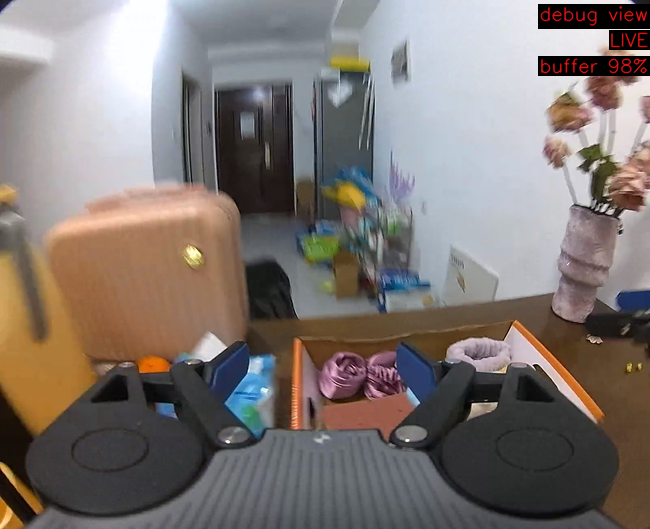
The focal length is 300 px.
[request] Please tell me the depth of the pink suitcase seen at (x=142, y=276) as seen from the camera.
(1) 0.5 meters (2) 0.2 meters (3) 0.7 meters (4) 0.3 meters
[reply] (4)
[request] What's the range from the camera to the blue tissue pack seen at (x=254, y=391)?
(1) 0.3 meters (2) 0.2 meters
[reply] (1)
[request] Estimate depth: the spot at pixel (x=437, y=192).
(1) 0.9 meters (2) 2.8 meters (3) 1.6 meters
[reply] (3)
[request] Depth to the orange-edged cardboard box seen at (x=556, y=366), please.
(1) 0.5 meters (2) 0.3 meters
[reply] (2)
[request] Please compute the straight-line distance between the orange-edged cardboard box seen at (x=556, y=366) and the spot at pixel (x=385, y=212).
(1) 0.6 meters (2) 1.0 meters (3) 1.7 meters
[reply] (3)
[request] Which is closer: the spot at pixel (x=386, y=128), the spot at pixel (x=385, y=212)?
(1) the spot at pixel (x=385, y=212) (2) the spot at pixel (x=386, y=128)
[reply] (1)
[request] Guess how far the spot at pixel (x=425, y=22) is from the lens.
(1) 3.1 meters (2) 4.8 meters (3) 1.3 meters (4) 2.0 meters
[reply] (3)
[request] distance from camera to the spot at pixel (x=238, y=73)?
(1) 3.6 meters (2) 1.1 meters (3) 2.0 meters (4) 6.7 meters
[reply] (1)
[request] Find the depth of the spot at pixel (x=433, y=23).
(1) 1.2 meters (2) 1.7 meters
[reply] (1)
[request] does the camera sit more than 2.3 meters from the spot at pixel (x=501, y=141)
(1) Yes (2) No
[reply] (2)
